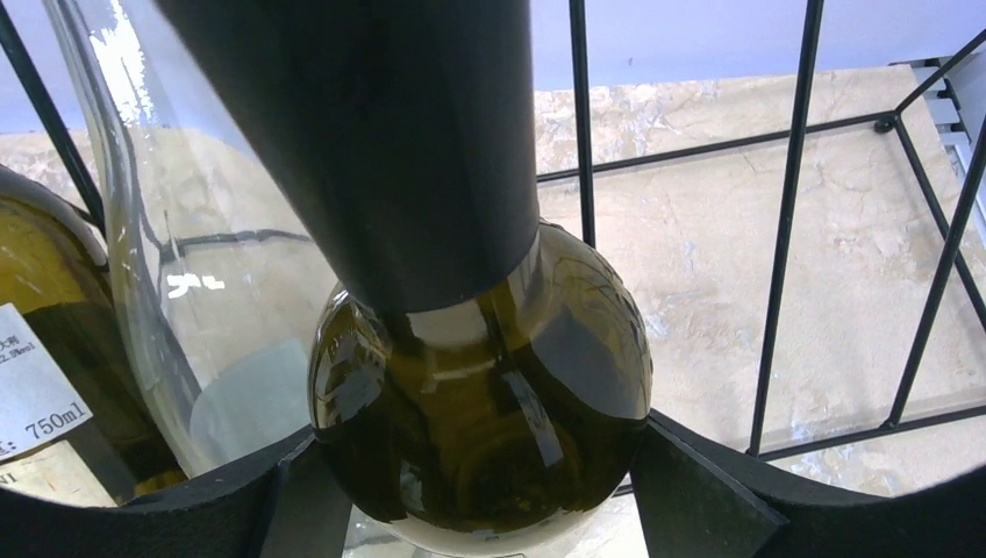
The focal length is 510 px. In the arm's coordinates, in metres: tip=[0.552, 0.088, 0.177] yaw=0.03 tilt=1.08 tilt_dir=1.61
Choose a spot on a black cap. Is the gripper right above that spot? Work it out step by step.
Black cap: at (374, 90)
Going straight down, the gripper lands at: (494, 409)
Gap right in the picture: about -0.009 m
Gap up in the picture: about 0.017 m
Picture right, in the arm's axes = (cos(yaw), sin(yaw)) = (cos(0.03), sin(0.03)) = (1.000, 0.030)
Picture up, in the arm's axes = (-sin(yaw), cos(yaw)) = (-0.030, 1.000)
Move = gap right * picture right + gap up * picture up = -0.009 * (1.000, 0.030) + 0.017 * (-0.030, 1.000) = (-0.010, 0.017) m
Target = tip + move = (0.552, 0.088) + (-0.010, 0.017) = (0.542, 0.105) m
Distance to move = sqrt((-0.010)^2 + 0.017^2) = 0.01972 m
Lined up (within 0.02 m)? 0.01972 < 0.02, so yes
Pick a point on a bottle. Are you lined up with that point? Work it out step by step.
Bottle: at (87, 456)
Going straight down, the gripper lands at: (494, 409)
Gap right in the picture: about -0.136 m
Gap up in the picture: about -0.012 m
Picture right, in the arm's axes = (cos(yaw), sin(yaw)) = (cos(0.03), sin(0.03)) = (1.000, 0.030)
Picture up, in the arm's axes = (-sin(yaw), cos(yaw)) = (-0.030, 1.000)
Move = gap right * picture right + gap up * picture up = -0.136 * (1.000, 0.030) + (-0.012) * (-0.030, 1.000) = (-0.136, -0.016) m
Target = tip + move = (0.552, 0.088) + (-0.136, -0.016) = (0.416, 0.072) m
Distance to move = sqrt((-0.136)^2 + (-0.016)^2) = 0.137 m
Lined up (within 0.02 m)? 0.137 >= 0.02, so no
